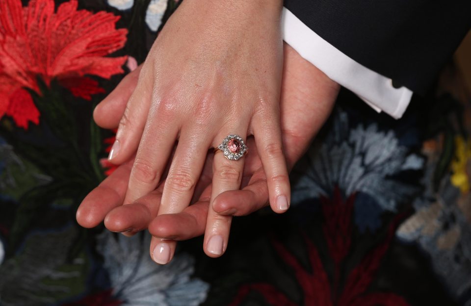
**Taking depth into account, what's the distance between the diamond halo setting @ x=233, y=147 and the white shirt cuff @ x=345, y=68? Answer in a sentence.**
My estimate is 8.7cm.

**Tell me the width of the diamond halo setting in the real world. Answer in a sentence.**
It measures about 1.4cm.

